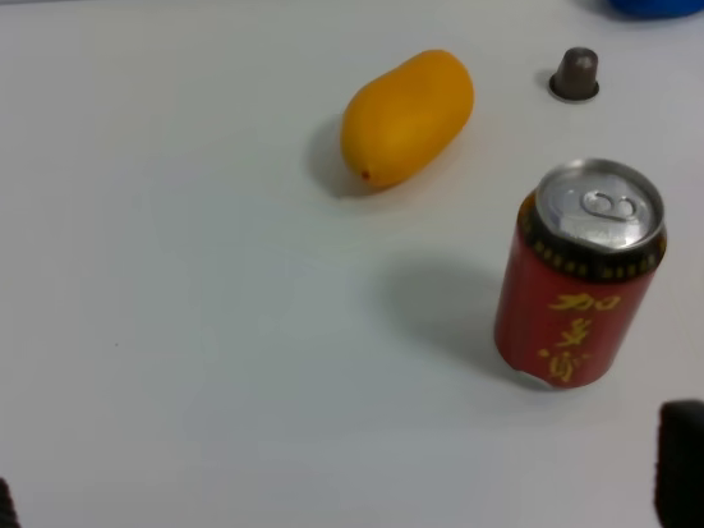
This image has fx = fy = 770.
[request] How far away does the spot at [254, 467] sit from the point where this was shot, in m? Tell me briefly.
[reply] 0.387 m.
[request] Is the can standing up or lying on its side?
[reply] Standing upright
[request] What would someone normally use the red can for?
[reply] Holding a drink
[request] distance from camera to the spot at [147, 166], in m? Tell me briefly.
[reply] Looks like 0.524 m.
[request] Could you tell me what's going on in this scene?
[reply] A red can with gold Chinese characters and a yellow-orange, mango-like fruit sit on a plain white surface. A small dark metal peg is behind the can, and part of a blue object shows at the top right. Dark gripper parts poke in at the lower corners.
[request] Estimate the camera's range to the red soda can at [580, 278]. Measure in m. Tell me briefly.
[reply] Its depth is about 0.336 m.
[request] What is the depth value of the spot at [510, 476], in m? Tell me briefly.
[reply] Around 0.384 m.
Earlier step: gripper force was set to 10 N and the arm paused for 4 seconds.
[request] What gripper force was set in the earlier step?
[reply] 10 N
